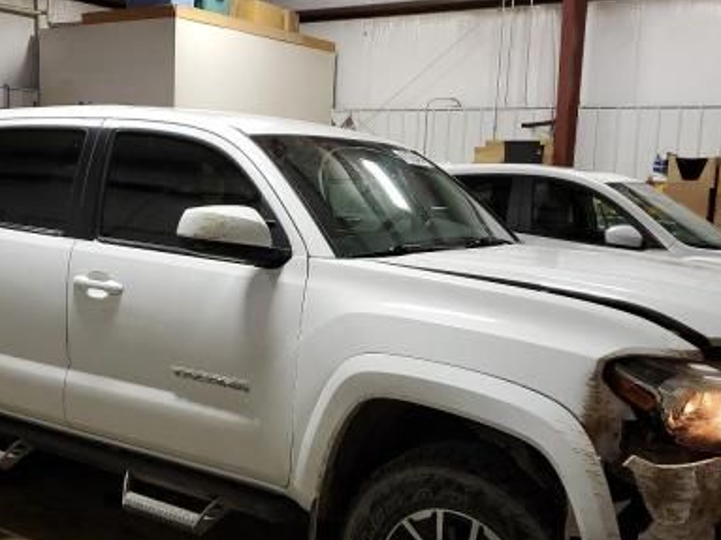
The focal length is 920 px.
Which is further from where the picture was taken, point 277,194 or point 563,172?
point 563,172

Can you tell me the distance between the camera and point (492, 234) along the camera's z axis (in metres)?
3.67

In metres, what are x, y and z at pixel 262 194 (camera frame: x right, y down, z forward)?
(-0.31, -0.24, 2.95)

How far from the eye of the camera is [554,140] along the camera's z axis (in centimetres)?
1030

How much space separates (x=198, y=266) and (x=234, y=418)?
501 millimetres

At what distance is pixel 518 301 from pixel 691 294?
1.72ft

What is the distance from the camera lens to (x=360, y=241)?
293 centimetres

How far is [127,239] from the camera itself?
3164 millimetres

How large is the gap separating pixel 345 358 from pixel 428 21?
9687 millimetres

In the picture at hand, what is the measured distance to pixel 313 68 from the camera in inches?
469

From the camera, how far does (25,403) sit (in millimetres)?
3382

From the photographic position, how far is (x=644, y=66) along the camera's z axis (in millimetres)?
10186

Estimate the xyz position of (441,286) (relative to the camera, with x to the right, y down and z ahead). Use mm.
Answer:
(220, 48, 2536)

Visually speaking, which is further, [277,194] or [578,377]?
[277,194]

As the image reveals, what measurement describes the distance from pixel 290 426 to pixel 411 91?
31.2 ft

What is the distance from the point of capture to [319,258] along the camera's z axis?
2757 mm

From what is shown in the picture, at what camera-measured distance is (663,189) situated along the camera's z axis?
9.19 metres

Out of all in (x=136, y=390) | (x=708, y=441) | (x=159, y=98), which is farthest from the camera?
(x=159, y=98)

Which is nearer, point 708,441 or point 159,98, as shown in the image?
point 708,441

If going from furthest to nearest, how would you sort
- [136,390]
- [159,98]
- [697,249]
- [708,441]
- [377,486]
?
[159,98], [697,249], [136,390], [377,486], [708,441]

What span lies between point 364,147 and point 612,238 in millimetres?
2571

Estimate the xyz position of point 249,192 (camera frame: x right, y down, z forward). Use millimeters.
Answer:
(-364, -251, 3025)

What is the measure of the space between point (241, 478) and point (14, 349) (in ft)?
3.59
